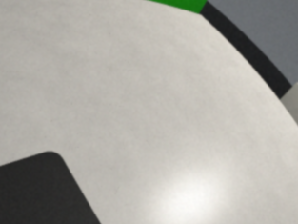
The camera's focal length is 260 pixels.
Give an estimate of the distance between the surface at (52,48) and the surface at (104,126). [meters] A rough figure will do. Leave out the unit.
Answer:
0.15
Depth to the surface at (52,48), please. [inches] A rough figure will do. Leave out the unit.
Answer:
14
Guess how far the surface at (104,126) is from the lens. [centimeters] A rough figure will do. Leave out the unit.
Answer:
30
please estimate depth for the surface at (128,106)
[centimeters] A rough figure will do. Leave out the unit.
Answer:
34
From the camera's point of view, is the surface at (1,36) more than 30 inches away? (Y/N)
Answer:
N
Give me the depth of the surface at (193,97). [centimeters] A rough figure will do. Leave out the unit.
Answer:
44
